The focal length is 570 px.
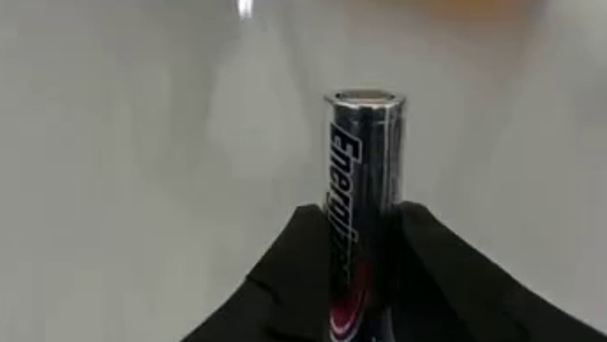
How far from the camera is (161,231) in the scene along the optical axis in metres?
0.23

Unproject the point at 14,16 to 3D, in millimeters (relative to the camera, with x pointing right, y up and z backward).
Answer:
(-157, 84, -304)

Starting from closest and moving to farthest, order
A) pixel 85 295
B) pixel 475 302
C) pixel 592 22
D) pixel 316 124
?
pixel 475 302
pixel 85 295
pixel 316 124
pixel 592 22

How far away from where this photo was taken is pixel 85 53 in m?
0.29

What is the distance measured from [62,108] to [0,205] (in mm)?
57

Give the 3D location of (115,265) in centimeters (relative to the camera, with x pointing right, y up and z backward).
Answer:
(-7.0, -3.5, -21.5)

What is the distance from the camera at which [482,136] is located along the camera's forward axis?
27.0 cm

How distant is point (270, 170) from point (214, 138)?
31 millimetres

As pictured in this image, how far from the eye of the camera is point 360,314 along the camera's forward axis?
9.4 centimetres

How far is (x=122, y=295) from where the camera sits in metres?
0.21

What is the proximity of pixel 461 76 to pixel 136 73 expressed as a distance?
16.7 cm

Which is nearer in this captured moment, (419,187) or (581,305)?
(581,305)

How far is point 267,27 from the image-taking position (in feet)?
1.03

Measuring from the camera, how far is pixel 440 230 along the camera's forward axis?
3.69 inches

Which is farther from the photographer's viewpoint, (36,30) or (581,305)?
(36,30)

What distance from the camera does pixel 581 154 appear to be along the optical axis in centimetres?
26.8

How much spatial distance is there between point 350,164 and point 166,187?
162 millimetres

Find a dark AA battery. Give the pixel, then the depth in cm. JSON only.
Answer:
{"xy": [367, 208], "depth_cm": 9.1}
